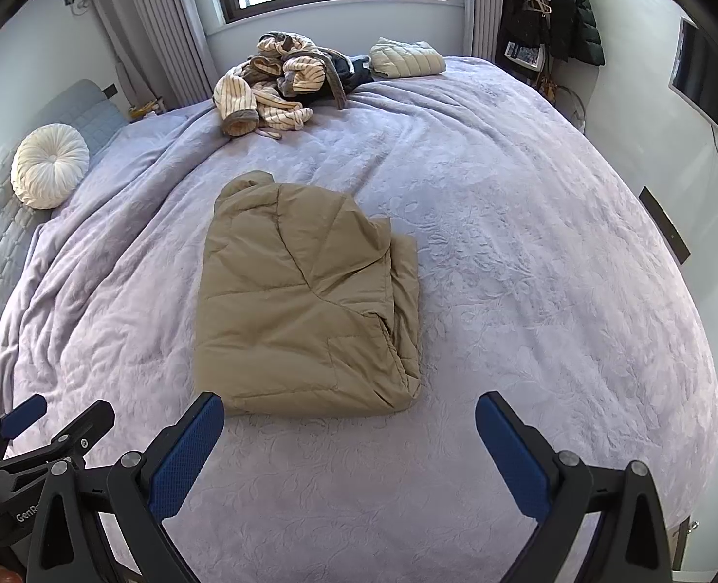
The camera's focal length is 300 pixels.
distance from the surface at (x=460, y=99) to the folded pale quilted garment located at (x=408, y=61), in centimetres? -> The straight-line distance between the surface at (x=460, y=99) and the folded pale quilted garment located at (x=408, y=61) is 28.8 centimetres.
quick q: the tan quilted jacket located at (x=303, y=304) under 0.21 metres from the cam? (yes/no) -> No.
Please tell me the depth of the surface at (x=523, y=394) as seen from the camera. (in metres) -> In camera coordinates, the surface at (x=523, y=394) has a depth of 0.322 metres.
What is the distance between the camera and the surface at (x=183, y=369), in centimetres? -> The surface at (x=183, y=369) sits 39.9 centimetres from the camera.
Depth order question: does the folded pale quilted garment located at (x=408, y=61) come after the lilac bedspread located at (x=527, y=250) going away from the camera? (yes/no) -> Yes.
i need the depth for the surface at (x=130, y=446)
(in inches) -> The depth of the surface at (x=130, y=446) is 13.1 inches.
